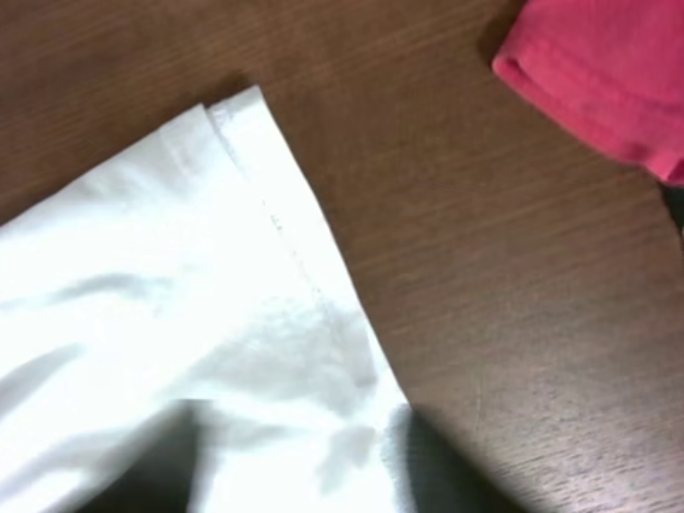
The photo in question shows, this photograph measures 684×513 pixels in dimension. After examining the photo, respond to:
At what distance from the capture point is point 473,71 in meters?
0.189

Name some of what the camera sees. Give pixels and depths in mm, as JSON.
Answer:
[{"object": "nearby red garment", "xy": [620, 71], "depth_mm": 181}]

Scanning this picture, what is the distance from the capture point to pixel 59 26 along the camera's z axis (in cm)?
17.9

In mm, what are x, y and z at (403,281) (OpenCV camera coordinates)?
(25, 10, 194)

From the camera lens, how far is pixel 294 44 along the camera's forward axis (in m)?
0.184

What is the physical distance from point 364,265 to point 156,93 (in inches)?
4.37

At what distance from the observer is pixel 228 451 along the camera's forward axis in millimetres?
195

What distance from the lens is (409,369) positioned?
19.7 cm

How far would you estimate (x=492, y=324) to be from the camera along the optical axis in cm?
19.7

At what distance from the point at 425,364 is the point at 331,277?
5.4 centimetres

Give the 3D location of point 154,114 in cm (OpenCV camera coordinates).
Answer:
(-7.7, -5.8, 18.3)

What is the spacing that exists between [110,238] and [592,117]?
19.9cm

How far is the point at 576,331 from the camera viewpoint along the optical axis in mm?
199

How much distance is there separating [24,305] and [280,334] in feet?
0.363

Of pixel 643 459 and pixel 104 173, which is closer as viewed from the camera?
pixel 104 173

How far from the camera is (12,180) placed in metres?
0.182

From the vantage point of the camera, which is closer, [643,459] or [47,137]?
[47,137]
